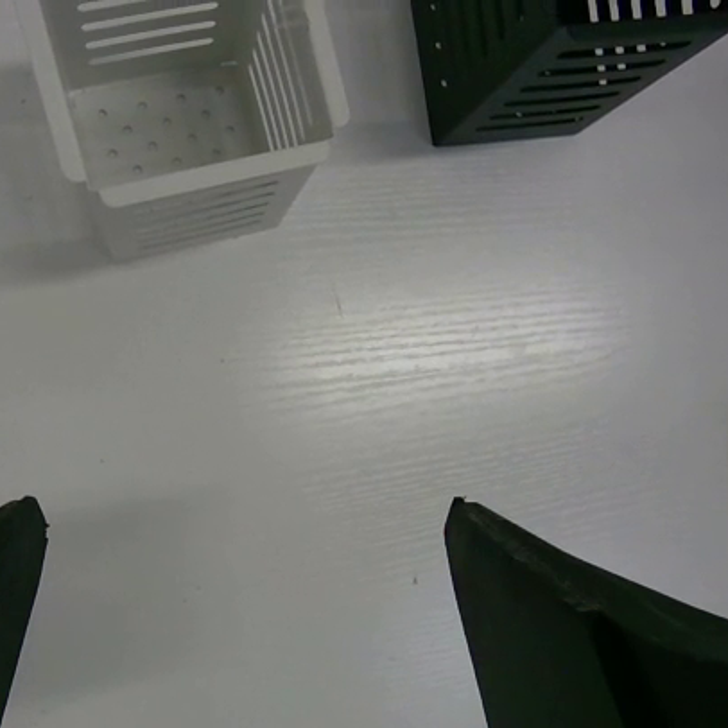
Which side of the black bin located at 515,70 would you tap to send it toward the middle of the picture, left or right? Right.
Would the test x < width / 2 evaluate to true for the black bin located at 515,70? No.
